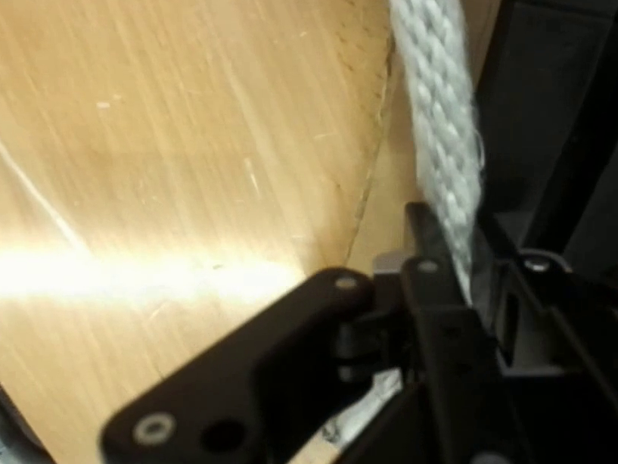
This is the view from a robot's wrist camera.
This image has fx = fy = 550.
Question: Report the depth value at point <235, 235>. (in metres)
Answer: 0.263 metres from the camera.

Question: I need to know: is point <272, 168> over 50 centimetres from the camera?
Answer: No.

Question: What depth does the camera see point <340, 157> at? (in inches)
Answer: Estimated at 9.4 inches.

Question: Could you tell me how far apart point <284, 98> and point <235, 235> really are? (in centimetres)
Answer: Roughly 6.8 centimetres.

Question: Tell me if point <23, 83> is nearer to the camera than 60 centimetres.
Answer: Yes.

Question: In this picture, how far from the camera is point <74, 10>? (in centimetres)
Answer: I'd say 23.8 centimetres.

